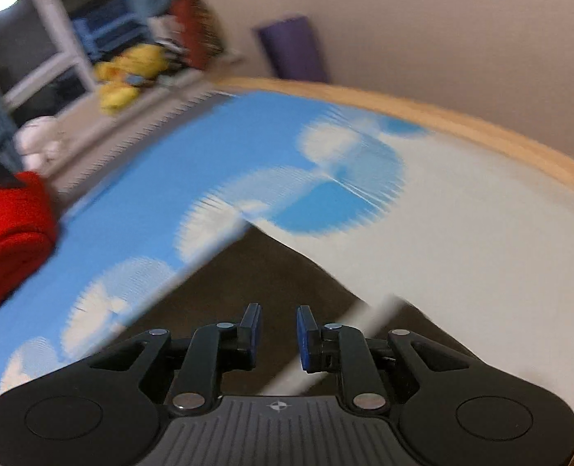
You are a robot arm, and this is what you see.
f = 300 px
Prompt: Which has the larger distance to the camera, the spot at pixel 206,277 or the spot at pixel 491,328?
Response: spot at pixel 206,277

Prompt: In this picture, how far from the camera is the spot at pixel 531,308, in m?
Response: 0.247

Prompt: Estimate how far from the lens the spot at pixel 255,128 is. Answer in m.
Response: 0.776

